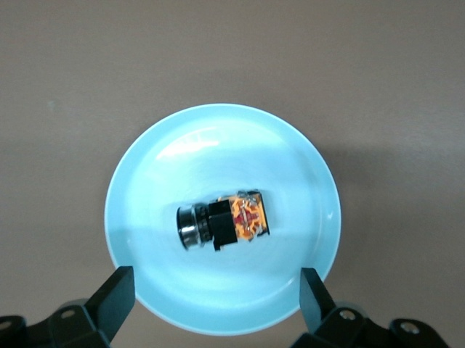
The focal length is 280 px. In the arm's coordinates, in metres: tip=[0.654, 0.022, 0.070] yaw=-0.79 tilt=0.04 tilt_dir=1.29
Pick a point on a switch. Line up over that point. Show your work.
Switch: at (231, 222)
Going straight down, the gripper lands at: (224, 246)
Offset right in the image ≈ 0.008 m
Offset up in the image ≈ 0.026 m
Image right, in the arm's axes = (cos(yaw), sin(yaw)) = (cos(-0.79), sin(-0.79)) = (0.704, -0.710)
Image up, in the arm's axes = (-sin(yaw), cos(yaw)) = (0.710, 0.704)
Move = offset right * image right + offset up * image up = 0.008 * (0.704, -0.710) + 0.026 * (0.710, 0.704) = (0.024, 0.013) m
New position = tip + move = (0.654, 0.022) + (0.024, 0.013) = (0.678, 0.035) m
Length of the move = sqrt(0.024^2 + 0.013^2) = 0.027 m
Lined up to begin with (within 0.02 m)? 0.027 >= 0.02, so no
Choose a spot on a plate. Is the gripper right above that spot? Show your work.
Plate: at (290, 167)
Going straight down, the gripper lands at: (224, 246)
Offset right in the image ≈ 0.056 m
Offset up in the image ≈ 0.066 m
Image right, in the arm's axes = (cos(yaw), sin(yaw)) = (cos(-0.79), sin(-0.79)) = (0.704, -0.710)
Image up, in the arm's axes = (-sin(yaw), cos(yaw)) = (0.710, 0.704)
Move = offset right * image right + offset up * image up = 0.056 * (0.704, -0.710) + 0.066 * (0.710, 0.704) = (0.086, 0.007) m
New position = tip + move = (0.654, 0.022) + (0.086, 0.007) = (0.740, 0.029) m
Length of the move = sqrt(0.086^2 + 0.007^2) = 0.086 m
Lined up (within 0.02 m)? 0.086 >= 0.02, so no
